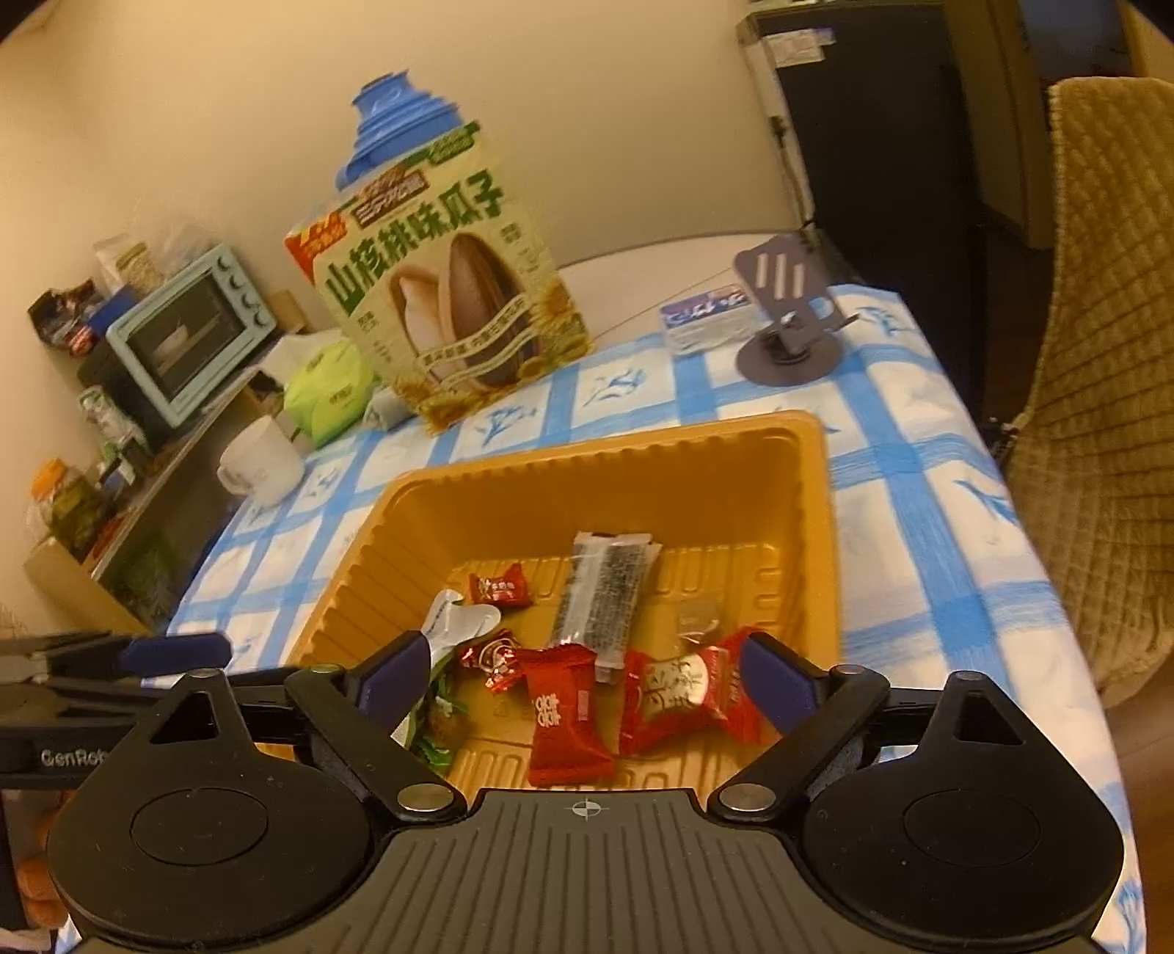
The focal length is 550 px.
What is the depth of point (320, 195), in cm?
103.5
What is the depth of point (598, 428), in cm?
43.0
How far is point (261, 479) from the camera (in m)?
0.56
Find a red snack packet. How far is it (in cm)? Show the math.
Pixel: (507, 591)
Opposite edges: (470, 596), (526, 583)
Size in pixels = √((526 − 470)² + (596 − 583)²) = 57 px
Physical size ≈ 3.6 cm
Distance from the camera = focal length × physical size / size in pixels = 550 × 3.6 / 57 = 34.7 cm
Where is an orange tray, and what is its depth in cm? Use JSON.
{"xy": [735, 501], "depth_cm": 28.0}
